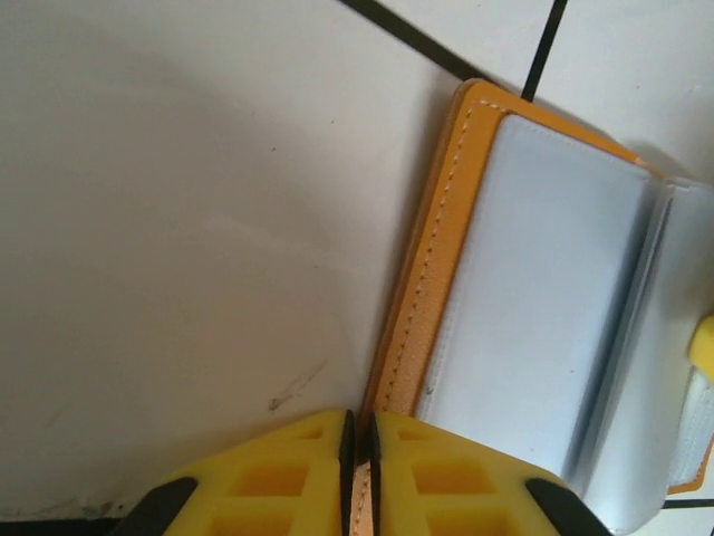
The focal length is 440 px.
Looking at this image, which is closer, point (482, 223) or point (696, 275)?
point (482, 223)

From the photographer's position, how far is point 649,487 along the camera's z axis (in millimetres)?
131

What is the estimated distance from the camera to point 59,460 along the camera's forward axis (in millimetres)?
69

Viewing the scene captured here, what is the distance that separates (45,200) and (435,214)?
64 mm

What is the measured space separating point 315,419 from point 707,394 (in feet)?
0.449

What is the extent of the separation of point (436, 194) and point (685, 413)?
0.121 m

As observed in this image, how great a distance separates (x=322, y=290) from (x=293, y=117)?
0.032 meters

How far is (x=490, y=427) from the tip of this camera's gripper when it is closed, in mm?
33

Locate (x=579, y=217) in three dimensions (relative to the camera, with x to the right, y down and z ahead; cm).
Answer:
(5.3, -1.3, 10.4)

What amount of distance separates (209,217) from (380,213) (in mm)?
33

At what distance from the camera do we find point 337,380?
0.297 ft

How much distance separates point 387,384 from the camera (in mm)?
91

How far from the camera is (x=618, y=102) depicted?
113 mm

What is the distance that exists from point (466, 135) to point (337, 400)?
0.059 metres

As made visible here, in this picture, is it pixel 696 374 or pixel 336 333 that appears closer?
pixel 336 333

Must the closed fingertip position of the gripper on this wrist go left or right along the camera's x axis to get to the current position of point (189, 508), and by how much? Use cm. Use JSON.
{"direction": "left", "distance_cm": 2.3}

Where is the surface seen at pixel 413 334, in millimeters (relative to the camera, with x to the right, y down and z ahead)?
(12, 13, 90)

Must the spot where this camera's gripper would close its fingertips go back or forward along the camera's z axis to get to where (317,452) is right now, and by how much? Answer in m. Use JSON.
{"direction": "back", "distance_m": 0.022}

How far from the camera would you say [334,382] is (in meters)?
0.090

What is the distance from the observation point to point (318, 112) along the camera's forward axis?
7.7 cm

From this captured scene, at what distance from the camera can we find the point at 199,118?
2.70 inches

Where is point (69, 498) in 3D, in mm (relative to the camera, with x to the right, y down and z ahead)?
(-47, 37, 71)

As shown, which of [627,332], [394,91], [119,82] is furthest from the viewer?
[627,332]

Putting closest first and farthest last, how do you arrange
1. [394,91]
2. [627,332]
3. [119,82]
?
[119,82] < [394,91] < [627,332]

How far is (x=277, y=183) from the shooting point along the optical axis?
0.076m

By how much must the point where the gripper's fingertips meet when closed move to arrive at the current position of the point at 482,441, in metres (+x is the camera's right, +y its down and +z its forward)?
(0.029, 0.007, 0.012)

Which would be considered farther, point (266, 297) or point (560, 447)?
point (560, 447)
